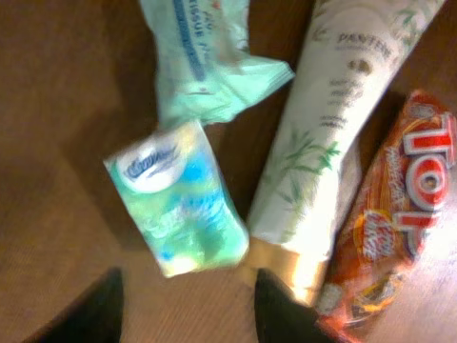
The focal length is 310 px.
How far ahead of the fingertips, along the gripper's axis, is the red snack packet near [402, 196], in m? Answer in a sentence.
The along-axis distance from the fingertips to the red snack packet near [402, 196] works out to 0.10 meters.
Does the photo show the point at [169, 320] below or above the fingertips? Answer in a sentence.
In the photo, the point at [169, 320] is below the fingertips.
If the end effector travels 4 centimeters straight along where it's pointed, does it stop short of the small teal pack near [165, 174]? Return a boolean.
True
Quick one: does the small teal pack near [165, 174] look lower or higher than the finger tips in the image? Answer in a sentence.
In the image, the small teal pack near [165, 174] appears higher than the finger tips.
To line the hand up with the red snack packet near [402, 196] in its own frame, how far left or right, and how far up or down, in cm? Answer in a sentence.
In gripper coordinates, pointing the fingers straight at the red snack packet near [402, 196] calls for a shift of 13 centimeters to the right and 2 centimeters down.
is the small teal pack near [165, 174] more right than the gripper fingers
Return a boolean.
False
